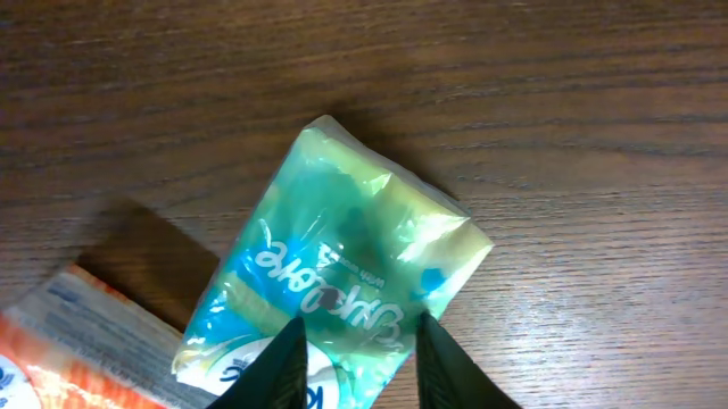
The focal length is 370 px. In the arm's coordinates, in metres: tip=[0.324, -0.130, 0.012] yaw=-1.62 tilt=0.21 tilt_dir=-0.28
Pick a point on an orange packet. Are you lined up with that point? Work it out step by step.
Orange packet: at (87, 340)
Going straight down, the gripper lands at: (361, 335)
Error right in the image ≈ -0.069 m
Error up in the image ≈ 0.001 m
Image right, in the arm's axes = (cos(yaw), sin(yaw)) = (cos(-1.62), sin(-1.62)) = (-0.049, -0.999)
Image up, in the arm's axes = (-sin(yaw), cos(yaw)) = (0.999, -0.049)
Move = error right × image right + error up × image up = -0.069 × (-0.049, -0.999) + 0.001 × (0.999, -0.049) = (0.004, 0.069) m
Target = tip + move = (0.324, -0.130) + (0.004, 0.069) = (0.328, -0.061) m
Distance to move = √(0.004² + 0.069²) = 0.069 m
Lined up (within 0.02 m)? 0.069 ≥ 0.02, so no
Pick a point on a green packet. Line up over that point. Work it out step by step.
Green packet: at (340, 250)
Going straight down, the gripper lands at: (361, 335)
Error right in the image ≈ -0.005 m
Error up in the image ≈ 0.026 m
Image right, in the arm's axes = (cos(yaw), sin(yaw)) = (cos(-1.62), sin(-1.62)) = (-0.049, -0.999)
Image up, in the arm's axes = (-sin(yaw), cos(yaw)) = (0.999, -0.049)
Move = error right × image right + error up × image up = -0.005 × (-0.049, -0.999) + 0.026 × (0.999, -0.049) = (0.026, 0.004) m
Target = tip + move = (0.324, -0.130) + (0.026, 0.004) = (0.350, -0.126) m
Distance to move = √(0.026² + 0.004²) = 0.026 m
Lined up to begin with (within 0.02 m)? 0.026 ≥ 0.02, so no
